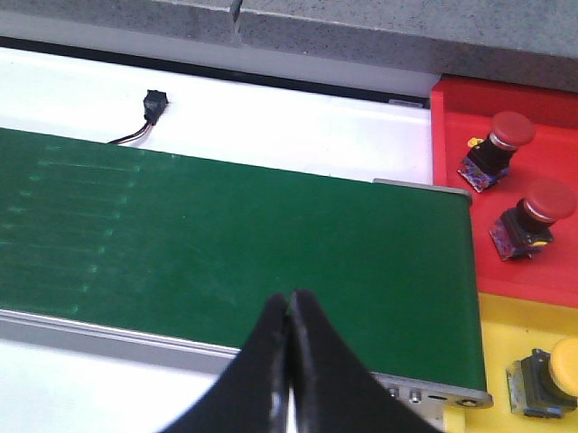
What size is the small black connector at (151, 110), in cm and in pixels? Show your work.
Real span ≈ 3.9 cm
Edge pixels: (147, 122), (160, 91)
Span in pixels = √((160 − 147)² + (122 − 91)²) = 34 px
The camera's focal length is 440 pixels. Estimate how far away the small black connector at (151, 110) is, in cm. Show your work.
Distance = focal length × real span ÷ span in pixels = 440 × 3.9 ÷ 34 = 50.5 cm
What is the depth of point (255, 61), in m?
0.504
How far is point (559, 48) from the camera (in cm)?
42.7
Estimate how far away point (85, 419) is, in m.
0.317
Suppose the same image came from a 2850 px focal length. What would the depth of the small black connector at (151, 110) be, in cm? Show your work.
Distance = focal length × real span ÷ span in pixels = 2850 × 3.9 ÷ 34 = 326.9 cm
